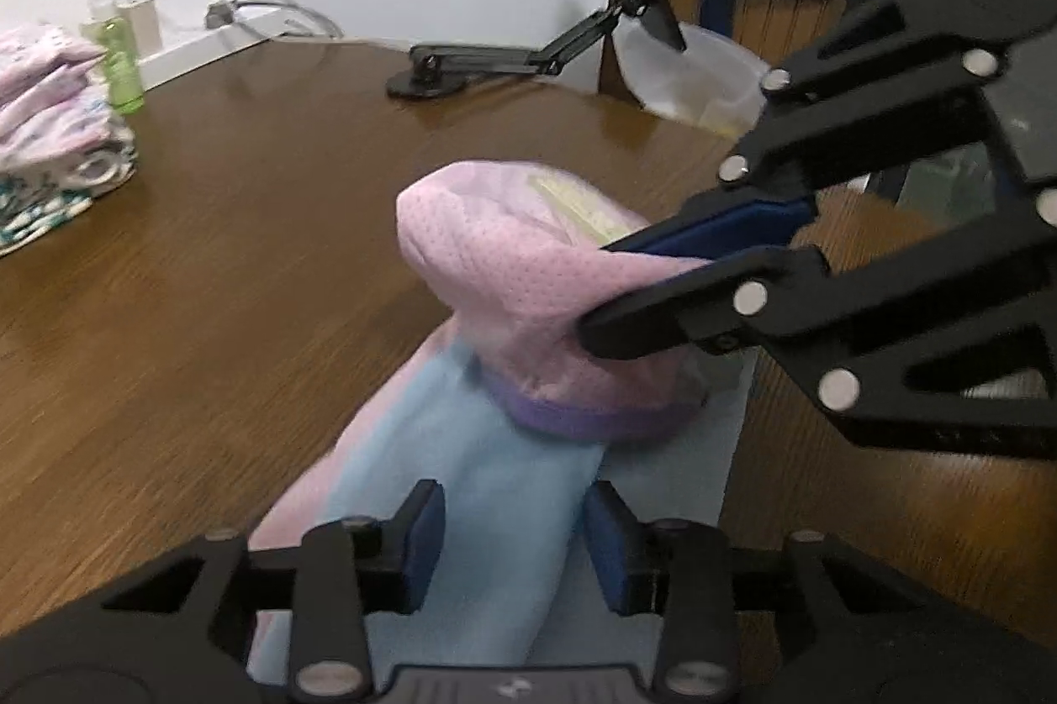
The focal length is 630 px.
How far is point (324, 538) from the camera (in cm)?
9.8
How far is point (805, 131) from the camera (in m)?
0.119
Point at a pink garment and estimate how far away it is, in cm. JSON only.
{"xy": [518, 265], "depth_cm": 14.8}
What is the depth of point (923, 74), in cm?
10.2
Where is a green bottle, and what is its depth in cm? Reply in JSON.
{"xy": [112, 34], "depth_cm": 39.8}
